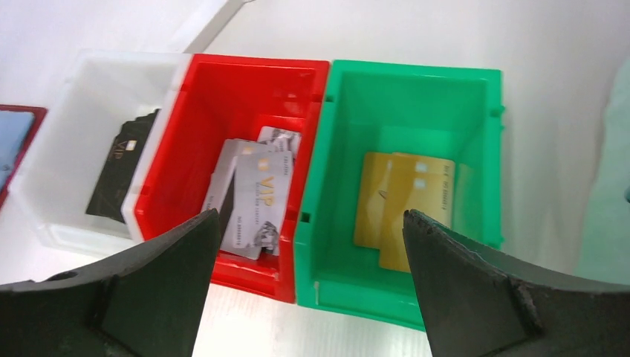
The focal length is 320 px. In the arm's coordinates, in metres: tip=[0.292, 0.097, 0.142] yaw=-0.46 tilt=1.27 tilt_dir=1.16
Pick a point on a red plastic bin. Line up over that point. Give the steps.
Red plastic bin: pixel (244, 93)
Going straight down, the gripper lands at: (337, 255)
Gap right in the image ≈ -0.079 m
Gap up in the image ≈ 0.143 m
Image right, in the arm's axes = (cos(yaw), sin(yaw)) = (cos(-0.46), sin(-0.46)) = (0.896, -0.444)
Image up, in the arm's axes = (-sin(yaw), cos(yaw)) = (0.444, 0.896)
Move = gap right · image right + gap up · image up = -0.079 · (0.896, -0.444) + 0.143 · (0.444, 0.896) = (-0.007, 0.163) m
New position = tip + move = (0.292, 0.097) + (-0.007, 0.163) = (0.285, 0.260) m
Distance to move = √((-0.007)² + 0.163²) = 0.163 m
Lined up already (within 0.02 m)? 0.163 ≥ 0.02, so no
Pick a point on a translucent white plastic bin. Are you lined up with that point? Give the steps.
Translucent white plastic bin: pixel (121, 85)
Going straight down, the gripper lands at: (337, 255)
Gap right in the image ≈ -0.212 m
Gap up in the image ≈ 0.169 m
Image right, in the arm's axes = (cos(yaw), sin(yaw)) = (cos(-0.46), sin(-0.46)) = (0.896, -0.444)
Image up, in the arm's axes = (-sin(yaw), cos(yaw)) = (0.444, 0.896)
Move = gap right · image right + gap up · image up = -0.212 · (0.896, -0.444) + 0.169 · (0.444, 0.896) = (-0.115, 0.246) m
New position = tip + move = (0.292, 0.097) + (-0.115, 0.246) = (0.177, 0.343) m
Distance to move = √((-0.115)² + 0.246²) = 0.272 m
Lined up (within 0.02 m)? 0.272 ≥ 0.02, so no
